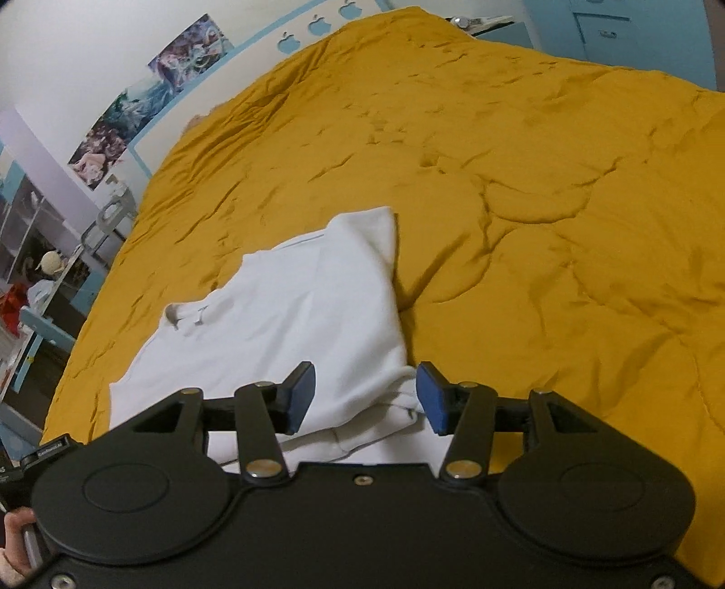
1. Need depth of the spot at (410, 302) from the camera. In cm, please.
23.3 centimetres
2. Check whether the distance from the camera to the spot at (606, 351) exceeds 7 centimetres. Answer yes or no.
yes
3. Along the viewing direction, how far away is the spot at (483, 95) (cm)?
41.9 centimetres
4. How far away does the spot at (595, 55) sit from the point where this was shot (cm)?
102.7 centimetres
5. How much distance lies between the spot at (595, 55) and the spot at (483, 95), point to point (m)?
1.380 metres
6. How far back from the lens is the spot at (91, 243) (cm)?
129.0 centimetres
